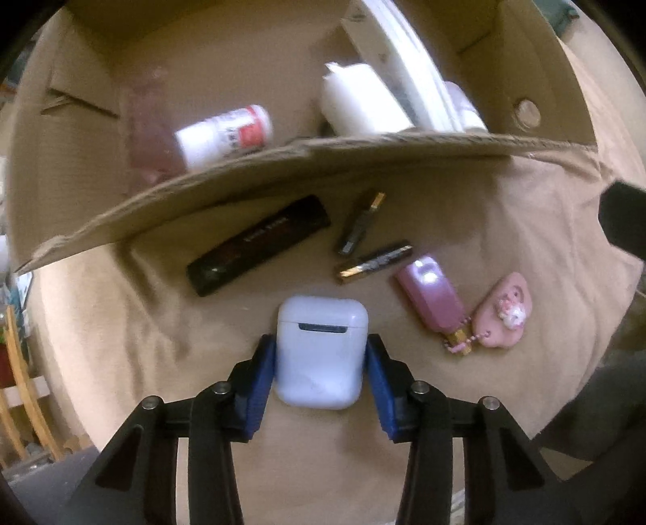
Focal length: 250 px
Q1. At what distance from the camera does point (265,251) appear?
A1. 12 centimetres.

Q2. Need depth of point (331,457) from the camera.
A2. 12 centimetres.

Q3. I'd like the distance from the camera to point (389,103).
A3. 9 centimetres.

Q4. Is it point (423,390) or point (402,103) that's farther from the camera?
A4. Point (402,103).

